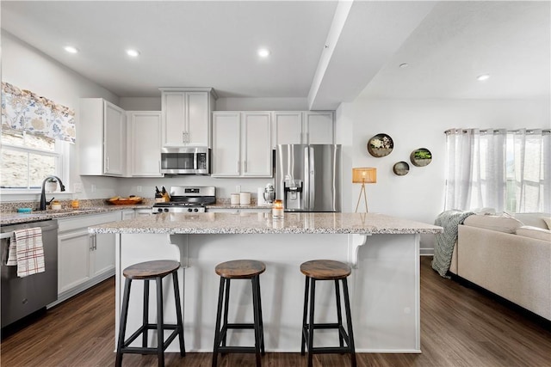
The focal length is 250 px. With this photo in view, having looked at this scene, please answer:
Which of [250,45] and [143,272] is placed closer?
[143,272]

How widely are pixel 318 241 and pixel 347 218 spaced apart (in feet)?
1.09

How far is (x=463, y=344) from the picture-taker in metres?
1.91

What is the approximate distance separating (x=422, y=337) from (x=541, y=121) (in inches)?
184

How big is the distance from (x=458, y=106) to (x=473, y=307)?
339 centimetres

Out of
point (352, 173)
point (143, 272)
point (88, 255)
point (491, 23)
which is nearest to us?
point (143, 272)

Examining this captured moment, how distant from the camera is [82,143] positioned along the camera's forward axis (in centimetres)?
338

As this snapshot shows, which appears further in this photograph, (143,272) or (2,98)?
(2,98)

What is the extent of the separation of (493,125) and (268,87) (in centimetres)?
391

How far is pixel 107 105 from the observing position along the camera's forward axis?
11.4 ft

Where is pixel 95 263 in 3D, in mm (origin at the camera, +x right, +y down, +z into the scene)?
(-2108, 940, 2959)

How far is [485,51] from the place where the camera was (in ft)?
9.14

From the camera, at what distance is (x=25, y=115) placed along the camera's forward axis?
2547 millimetres

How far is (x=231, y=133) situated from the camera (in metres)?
3.99

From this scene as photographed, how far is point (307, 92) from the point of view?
397 cm

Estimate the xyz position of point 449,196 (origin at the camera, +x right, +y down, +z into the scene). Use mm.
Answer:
(2927, 217, 4230)

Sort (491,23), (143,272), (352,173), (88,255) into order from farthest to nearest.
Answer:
(352,173) → (88,255) → (491,23) → (143,272)

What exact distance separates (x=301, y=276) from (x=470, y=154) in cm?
403

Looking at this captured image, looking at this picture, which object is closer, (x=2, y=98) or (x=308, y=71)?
(x=2, y=98)

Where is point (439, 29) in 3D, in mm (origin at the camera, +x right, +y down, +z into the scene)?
(1532, -1440, 2354)

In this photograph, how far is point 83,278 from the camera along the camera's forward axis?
9.12ft

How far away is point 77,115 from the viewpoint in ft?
10.9

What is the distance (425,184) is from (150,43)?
452cm
